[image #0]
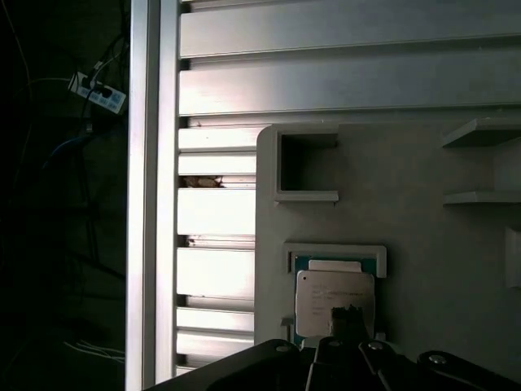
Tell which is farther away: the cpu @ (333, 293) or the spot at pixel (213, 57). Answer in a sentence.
My answer is the spot at pixel (213, 57).
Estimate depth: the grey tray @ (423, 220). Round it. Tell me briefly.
About 18 centimeters.
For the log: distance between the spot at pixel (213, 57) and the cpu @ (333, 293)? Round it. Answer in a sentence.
I'd say 16 centimeters.
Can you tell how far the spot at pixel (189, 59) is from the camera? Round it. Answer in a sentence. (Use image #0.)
I'd estimate 22 centimeters.
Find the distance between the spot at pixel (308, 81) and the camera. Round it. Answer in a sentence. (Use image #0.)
It's roughly 20 centimeters from the lens.
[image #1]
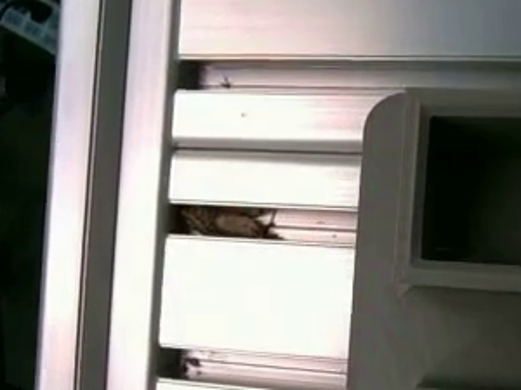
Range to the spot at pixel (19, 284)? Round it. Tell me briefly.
Approximately 106 centimeters.
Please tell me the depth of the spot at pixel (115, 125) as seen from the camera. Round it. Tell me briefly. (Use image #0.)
Roughly 94 centimeters from the viewpoint.
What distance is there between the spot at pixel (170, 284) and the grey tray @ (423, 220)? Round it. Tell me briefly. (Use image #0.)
16 centimeters or so.
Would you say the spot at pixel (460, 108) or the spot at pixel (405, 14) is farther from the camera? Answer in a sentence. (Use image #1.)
My answer is the spot at pixel (405, 14).
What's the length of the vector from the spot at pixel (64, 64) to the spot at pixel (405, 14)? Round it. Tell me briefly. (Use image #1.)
Best guess: 9 centimeters.
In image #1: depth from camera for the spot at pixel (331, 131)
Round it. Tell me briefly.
Looks like 18 centimeters.
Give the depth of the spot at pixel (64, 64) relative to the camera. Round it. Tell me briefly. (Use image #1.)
Maybe 20 centimeters.
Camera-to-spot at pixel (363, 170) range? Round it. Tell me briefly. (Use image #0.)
Roughly 18 centimeters.
